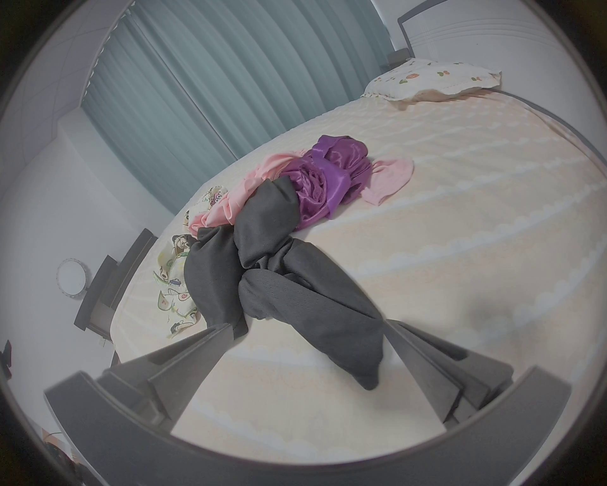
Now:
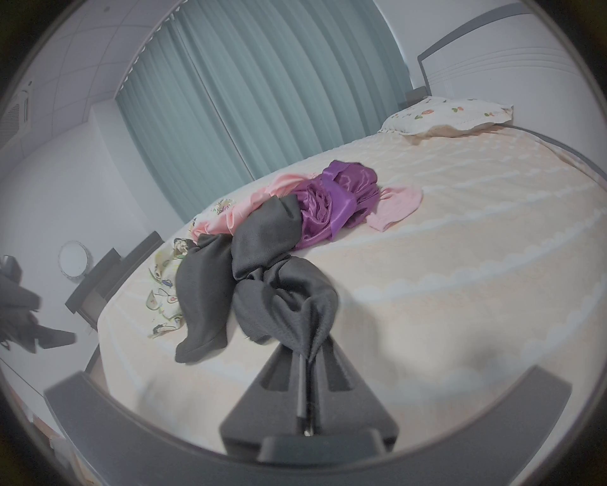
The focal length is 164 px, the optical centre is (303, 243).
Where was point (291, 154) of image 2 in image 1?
[272, 128]
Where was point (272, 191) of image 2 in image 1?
[263, 175]
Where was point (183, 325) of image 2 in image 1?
[200, 319]
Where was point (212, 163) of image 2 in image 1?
[191, 150]
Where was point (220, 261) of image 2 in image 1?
[226, 253]
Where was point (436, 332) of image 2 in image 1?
[435, 298]
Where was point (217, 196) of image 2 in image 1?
[202, 182]
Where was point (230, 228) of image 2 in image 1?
[229, 218]
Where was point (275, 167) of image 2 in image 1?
[257, 143]
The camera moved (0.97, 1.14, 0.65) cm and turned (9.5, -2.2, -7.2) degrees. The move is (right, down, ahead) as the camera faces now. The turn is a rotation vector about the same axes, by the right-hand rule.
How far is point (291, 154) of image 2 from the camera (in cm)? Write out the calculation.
Same point in image 1: (272, 128)
Lens distortion: too large to triangulate
Depth by eye ≈ 145.7 cm
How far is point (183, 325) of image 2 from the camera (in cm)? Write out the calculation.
Same point in image 1: (200, 319)
Lens distortion: too large to triangulate
Depth by eye ≈ 20.1 cm
